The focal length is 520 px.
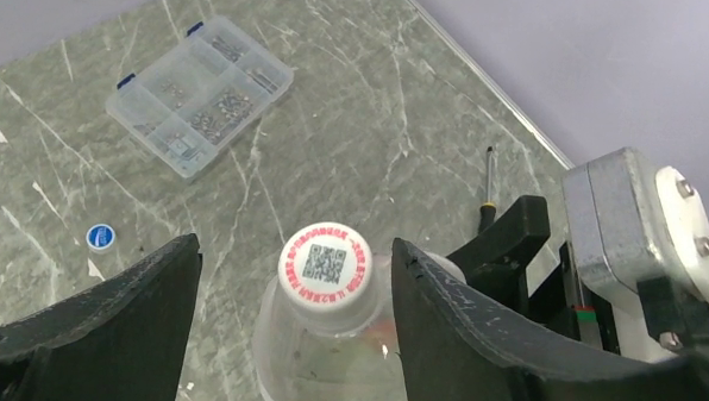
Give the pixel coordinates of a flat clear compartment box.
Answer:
(200,95)

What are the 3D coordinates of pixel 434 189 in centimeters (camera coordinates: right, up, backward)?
(10.7, 1.5, -70.5)

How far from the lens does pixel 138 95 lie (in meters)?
0.591

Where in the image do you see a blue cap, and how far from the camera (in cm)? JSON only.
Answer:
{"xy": [99, 237], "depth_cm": 54.4}

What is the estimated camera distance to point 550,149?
0.793 metres

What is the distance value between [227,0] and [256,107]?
191 millimetres

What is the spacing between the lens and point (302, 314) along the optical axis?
0.515ft

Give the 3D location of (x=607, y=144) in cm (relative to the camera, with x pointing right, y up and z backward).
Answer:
(37.2, 8.3, -78.3)

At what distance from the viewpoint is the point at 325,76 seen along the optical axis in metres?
0.725

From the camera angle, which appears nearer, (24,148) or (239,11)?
(24,148)

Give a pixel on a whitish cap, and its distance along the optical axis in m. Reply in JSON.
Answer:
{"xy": [326, 262], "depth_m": 0.157}

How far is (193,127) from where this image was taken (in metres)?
0.616

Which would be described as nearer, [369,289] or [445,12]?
[369,289]

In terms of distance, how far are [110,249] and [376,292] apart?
47.7 centimetres

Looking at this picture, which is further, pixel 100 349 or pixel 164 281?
pixel 164 281

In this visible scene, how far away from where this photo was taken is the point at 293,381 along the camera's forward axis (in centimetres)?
19.0

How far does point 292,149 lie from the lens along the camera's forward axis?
0.665 metres

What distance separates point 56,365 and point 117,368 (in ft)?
0.071

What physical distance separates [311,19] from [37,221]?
0.464 m

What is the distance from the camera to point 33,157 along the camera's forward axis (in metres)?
0.565
